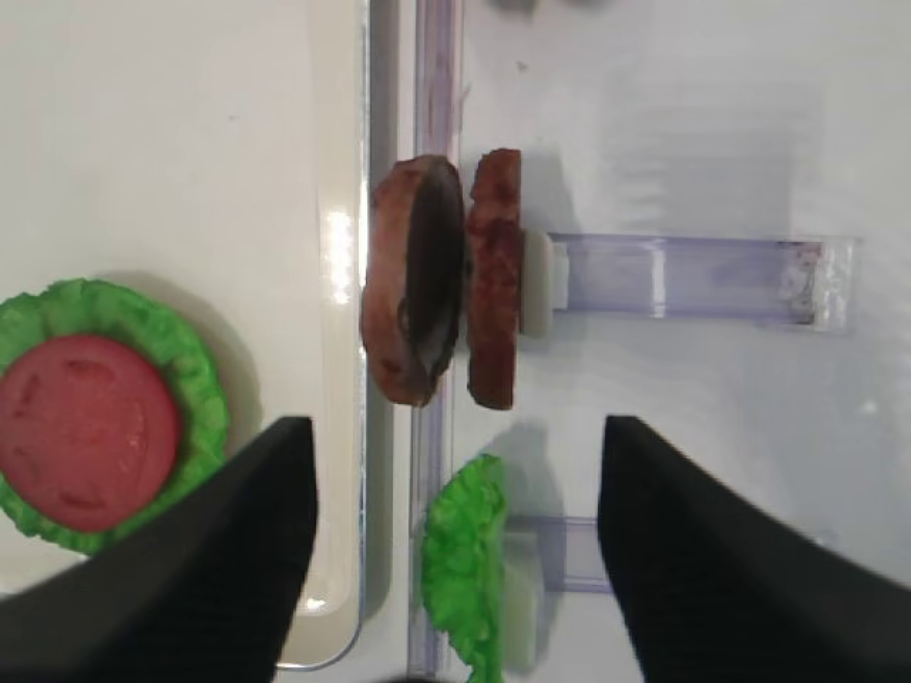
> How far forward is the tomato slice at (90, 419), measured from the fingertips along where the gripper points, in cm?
14.8
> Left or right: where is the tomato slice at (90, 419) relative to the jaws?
left
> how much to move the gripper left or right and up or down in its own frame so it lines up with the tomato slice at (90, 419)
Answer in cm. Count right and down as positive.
(-15.0, 7.5)
